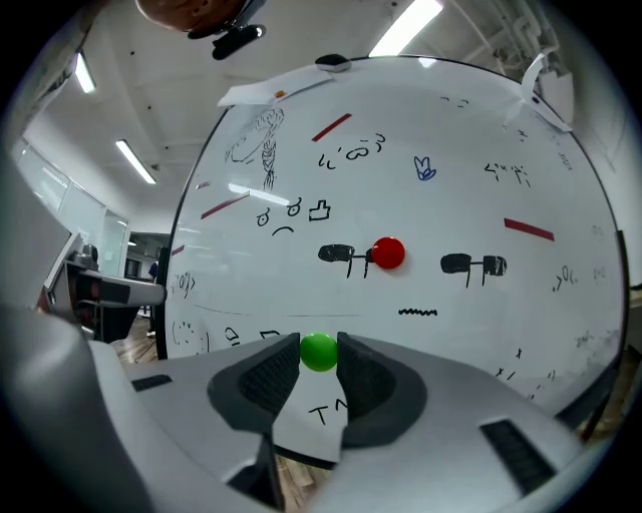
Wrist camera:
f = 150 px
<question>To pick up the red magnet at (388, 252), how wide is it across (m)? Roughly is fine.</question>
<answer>roughly 0.03 meters</answer>
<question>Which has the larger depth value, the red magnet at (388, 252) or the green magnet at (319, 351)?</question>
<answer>Probably the red magnet.</answer>
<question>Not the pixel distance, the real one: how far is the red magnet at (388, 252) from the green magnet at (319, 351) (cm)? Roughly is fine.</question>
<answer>Looks like 10 centimeters.</answer>
